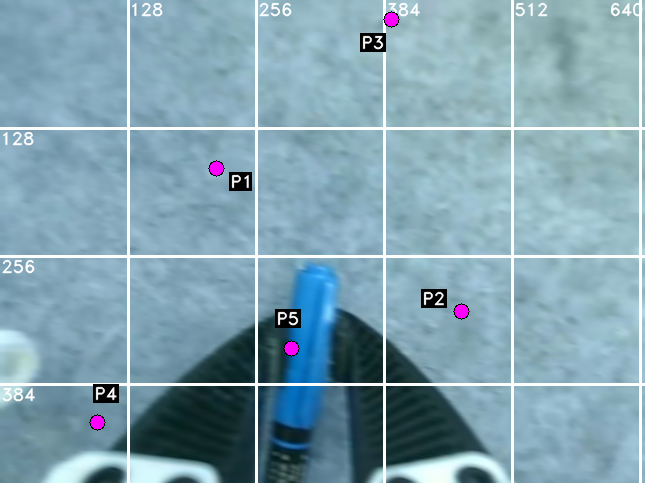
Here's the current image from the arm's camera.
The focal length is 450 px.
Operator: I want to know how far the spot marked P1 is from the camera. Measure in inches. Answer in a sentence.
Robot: The range from the camera to the spot marked P1 is 5.6 in.
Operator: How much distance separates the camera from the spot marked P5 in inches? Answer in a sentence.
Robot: The spot marked P5 has a depth from the camera of 4.9 in.
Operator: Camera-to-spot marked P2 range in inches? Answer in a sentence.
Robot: From the viewpoint of this photo, the spot marked P2 is 5.5 in away.
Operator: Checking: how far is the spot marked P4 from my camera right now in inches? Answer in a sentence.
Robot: Looking through the camera, the spot marked P4 is about 6.2 in away.
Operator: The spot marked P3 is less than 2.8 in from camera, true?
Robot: nope
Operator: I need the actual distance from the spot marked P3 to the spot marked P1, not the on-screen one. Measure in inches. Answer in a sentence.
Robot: A string stretched from the spot marked P3 to the spot marked P1 would measure 2.7 in.
